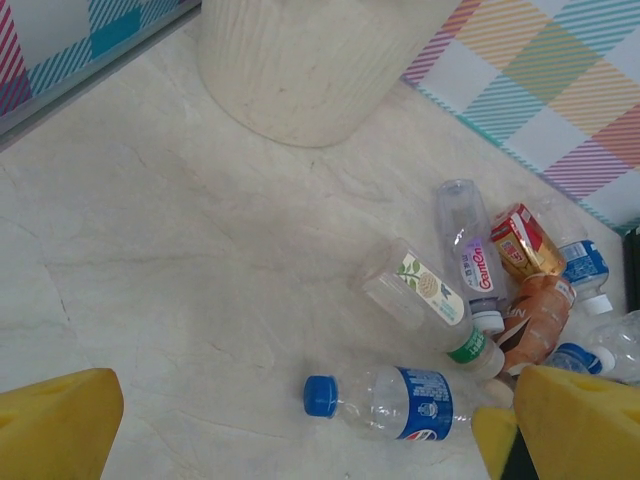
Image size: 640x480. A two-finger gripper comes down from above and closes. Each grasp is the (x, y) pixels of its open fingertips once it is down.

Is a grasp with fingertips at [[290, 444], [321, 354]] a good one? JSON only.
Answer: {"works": true}

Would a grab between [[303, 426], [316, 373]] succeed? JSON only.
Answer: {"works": true}

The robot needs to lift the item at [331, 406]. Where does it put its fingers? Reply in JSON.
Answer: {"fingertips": [[284, 430], [336, 370]]}

